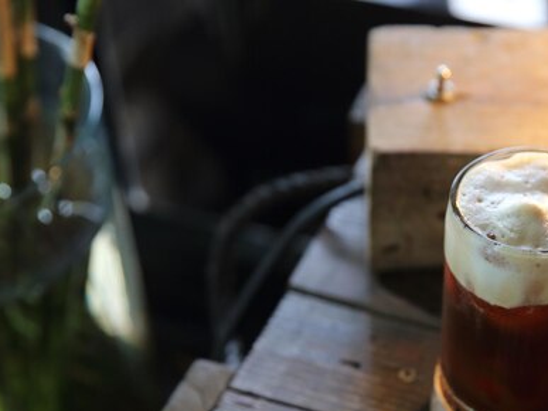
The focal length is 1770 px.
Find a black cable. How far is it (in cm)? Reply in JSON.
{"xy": [276, 257], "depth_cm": 106.7}
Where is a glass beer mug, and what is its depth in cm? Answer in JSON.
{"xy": [535, 306], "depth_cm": 78.8}
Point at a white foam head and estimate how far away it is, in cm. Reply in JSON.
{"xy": [531, 230], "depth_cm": 78.2}
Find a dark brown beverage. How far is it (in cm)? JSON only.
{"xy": [523, 353], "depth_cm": 80.6}
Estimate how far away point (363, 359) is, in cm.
90.8
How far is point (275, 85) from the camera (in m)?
1.285
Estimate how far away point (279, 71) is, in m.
1.272
